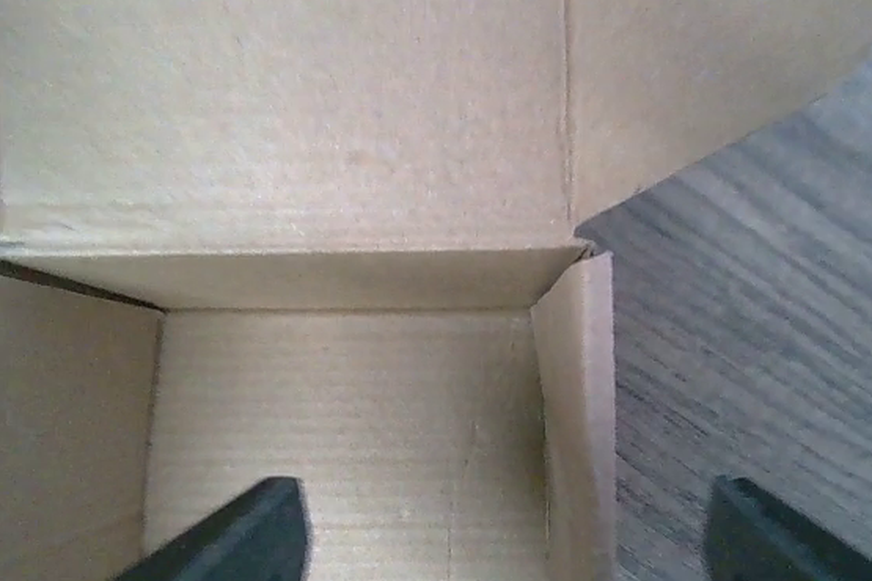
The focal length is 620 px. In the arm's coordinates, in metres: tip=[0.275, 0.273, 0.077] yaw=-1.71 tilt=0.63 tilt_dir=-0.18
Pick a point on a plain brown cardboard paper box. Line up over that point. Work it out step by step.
Plain brown cardboard paper box: at (330, 137)
Going straight down, the gripper lands at: (498, 475)
Offset right in the picture: about -0.030 m
Offset up in the picture: about 0.061 m
Picture right, in the arm's axes = (cos(yaw), sin(yaw)) = (cos(-1.71), sin(-1.71)) = (-0.139, -0.990)
Picture up, in the arm's axes = (-sin(yaw), cos(yaw)) = (0.990, -0.139)
Move = offset right * picture right + offset up * picture up = -0.030 * (-0.139, -0.990) + 0.061 * (0.990, -0.139) = (0.065, 0.021) m
Target = tip + move = (0.275, 0.273) + (0.065, 0.021) = (0.340, 0.294) m
Length of the move = sqrt(0.065^2 + 0.021^2) = 0.068 m
Lined up to begin with (within 0.02 m)? 0.068 >= 0.02, so no
